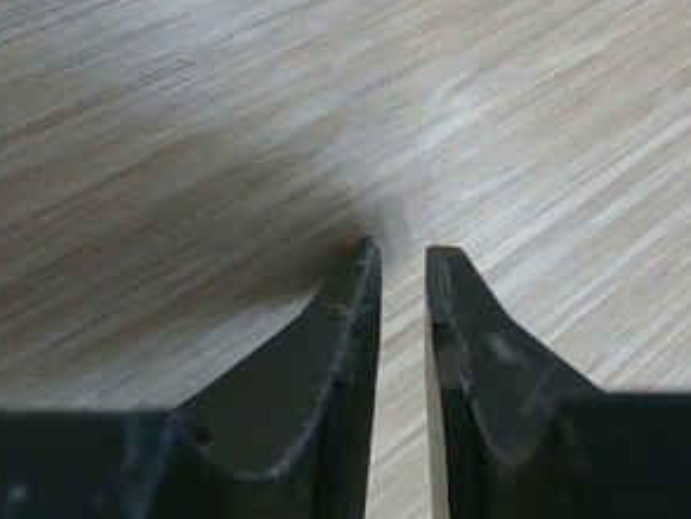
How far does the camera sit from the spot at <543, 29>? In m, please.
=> Somewhere near 0.155 meters.
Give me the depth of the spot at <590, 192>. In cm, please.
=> Depth: 18.9 centimeters.
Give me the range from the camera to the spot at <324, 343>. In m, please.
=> I'd say 0.101 meters.
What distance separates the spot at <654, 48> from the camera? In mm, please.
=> I'd estimate 181 millimeters.
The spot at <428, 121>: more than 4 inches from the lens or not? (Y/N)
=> Y
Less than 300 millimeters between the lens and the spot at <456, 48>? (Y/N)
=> Y
